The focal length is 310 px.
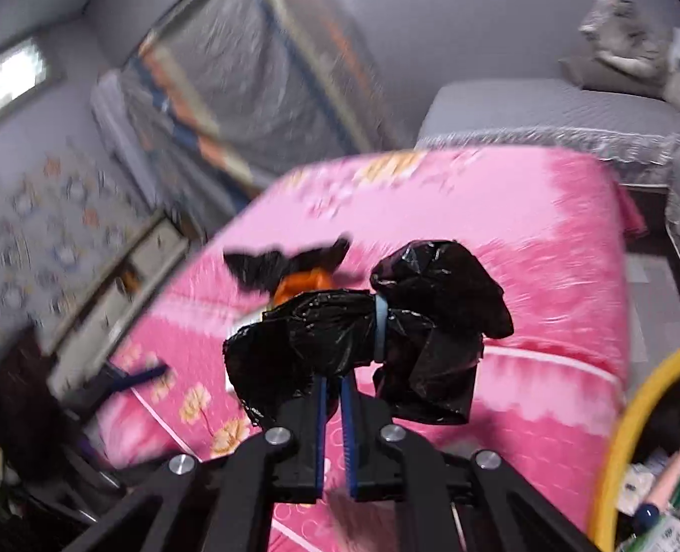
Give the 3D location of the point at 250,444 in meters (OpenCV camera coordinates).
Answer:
(-0.024, 0.046, 0.073)

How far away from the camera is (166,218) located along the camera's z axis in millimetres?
2377

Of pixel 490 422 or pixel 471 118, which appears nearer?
pixel 490 422

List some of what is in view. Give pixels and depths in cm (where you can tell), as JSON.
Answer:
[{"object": "bin", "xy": [630, 410]}, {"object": "bedspread", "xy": [555, 269], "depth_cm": 23.1}]

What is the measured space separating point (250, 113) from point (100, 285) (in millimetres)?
1712

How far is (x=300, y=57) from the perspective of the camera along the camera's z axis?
1.190m

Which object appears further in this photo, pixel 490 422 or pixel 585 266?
pixel 585 266

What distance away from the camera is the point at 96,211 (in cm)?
188.6

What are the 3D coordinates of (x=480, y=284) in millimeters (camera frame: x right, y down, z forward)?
(59, 3, 120)

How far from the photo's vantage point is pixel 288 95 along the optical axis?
53.25 inches

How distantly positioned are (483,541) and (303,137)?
1.678 meters

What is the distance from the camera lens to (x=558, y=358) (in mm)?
177

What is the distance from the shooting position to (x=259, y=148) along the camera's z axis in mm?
1634

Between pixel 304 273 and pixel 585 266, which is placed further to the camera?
pixel 304 273

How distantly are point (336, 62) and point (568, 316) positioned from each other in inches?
55.97

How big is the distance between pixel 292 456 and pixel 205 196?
2.287 metres

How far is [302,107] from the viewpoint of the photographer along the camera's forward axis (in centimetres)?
138.9

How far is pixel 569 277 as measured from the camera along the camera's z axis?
220 mm
